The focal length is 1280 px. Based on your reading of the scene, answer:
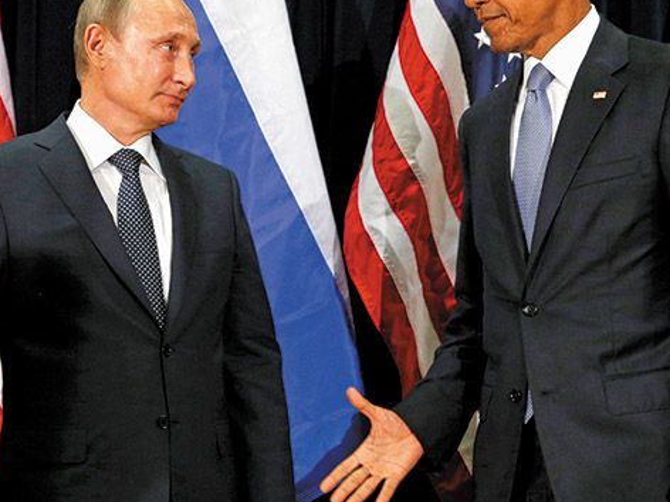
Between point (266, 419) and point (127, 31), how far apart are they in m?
0.70

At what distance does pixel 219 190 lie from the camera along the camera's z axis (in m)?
2.24

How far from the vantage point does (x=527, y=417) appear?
2.07 m

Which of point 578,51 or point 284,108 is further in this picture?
point 284,108

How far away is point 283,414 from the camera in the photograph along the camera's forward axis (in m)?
2.21

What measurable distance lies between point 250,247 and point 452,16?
966 millimetres

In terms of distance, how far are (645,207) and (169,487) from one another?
0.86 metres

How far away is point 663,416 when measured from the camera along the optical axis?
1.96 m

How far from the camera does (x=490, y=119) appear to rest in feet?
7.34

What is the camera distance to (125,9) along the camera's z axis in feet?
7.22

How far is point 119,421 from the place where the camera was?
6.63ft

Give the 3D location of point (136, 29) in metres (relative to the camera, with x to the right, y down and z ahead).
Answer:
(-0.34, -0.38, 2.19)

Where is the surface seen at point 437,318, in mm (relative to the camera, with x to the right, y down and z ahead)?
(235, 154, 2919)

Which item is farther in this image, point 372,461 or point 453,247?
point 453,247

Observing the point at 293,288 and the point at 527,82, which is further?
the point at 293,288

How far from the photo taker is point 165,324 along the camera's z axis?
2058 millimetres

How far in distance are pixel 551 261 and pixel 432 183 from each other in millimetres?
917

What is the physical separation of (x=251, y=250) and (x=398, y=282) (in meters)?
0.70

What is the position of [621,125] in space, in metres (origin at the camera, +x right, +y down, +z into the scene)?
(0.45, -0.20, 2.03)

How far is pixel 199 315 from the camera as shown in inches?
82.6

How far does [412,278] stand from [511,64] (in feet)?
1.76
